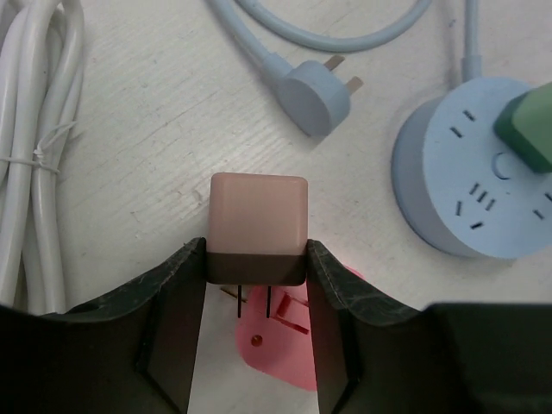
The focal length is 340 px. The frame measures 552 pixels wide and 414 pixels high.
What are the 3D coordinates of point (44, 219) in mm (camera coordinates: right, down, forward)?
(-97, 4, 144)

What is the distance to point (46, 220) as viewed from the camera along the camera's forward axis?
5.71 inches

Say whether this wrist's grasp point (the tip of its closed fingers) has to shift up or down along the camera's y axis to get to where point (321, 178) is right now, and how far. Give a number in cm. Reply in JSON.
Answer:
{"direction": "up", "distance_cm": 3.4}

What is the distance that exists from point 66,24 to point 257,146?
0.107 m

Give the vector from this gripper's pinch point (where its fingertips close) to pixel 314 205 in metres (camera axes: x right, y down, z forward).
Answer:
(0.030, -0.019, 0.041)

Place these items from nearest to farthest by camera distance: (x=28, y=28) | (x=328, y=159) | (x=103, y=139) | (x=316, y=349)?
(x=316, y=349) → (x=28, y=28) → (x=103, y=139) → (x=328, y=159)

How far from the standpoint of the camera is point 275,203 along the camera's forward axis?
13.5 cm

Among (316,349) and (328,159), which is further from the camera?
(328,159)

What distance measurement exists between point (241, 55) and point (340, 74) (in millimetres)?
59

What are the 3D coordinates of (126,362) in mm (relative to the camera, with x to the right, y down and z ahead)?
(-28, 30, 65)

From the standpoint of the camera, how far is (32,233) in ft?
0.472

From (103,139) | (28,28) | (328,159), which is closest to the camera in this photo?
(28,28)

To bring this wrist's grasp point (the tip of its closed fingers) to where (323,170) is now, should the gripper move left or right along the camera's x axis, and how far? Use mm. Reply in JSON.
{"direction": "right", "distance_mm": 36}

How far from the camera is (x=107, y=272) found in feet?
0.550

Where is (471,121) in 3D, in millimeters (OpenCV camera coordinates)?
(108, -48, 180)

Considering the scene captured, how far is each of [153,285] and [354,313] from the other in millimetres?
54

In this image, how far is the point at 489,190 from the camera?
0.587 feet

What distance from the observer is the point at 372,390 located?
60 mm

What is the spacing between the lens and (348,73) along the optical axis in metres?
0.199

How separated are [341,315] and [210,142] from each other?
0.133 metres

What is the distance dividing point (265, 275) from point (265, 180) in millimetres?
38

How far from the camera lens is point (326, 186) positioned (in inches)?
7.57

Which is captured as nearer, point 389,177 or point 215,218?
point 215,218

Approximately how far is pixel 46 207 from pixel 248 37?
130mm

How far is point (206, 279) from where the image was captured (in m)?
0.135

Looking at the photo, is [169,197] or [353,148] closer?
[169,197]

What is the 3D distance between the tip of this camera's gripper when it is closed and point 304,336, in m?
0.054
